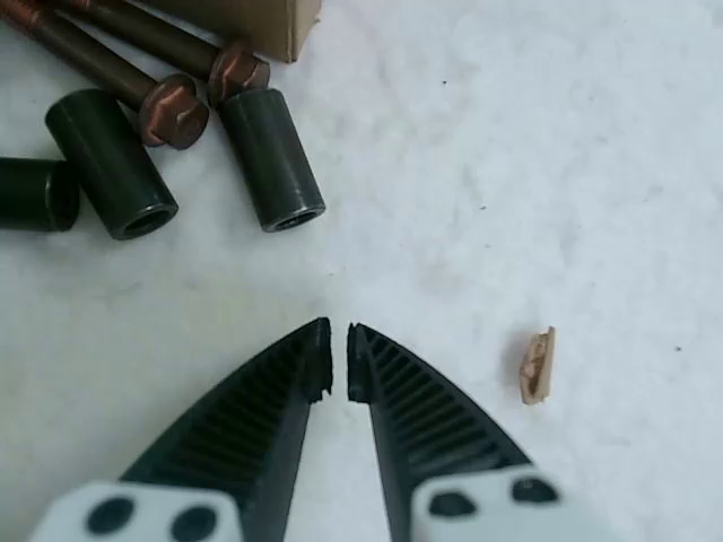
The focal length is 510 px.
Checking: how far is the small brown chip from my camera right now? Answer in cm.
Answer: It's 13.9 cm away.
how long is the small brown chip actually, not in the image
Answer in cm.
Answer: My estimate is 2.0 cm.
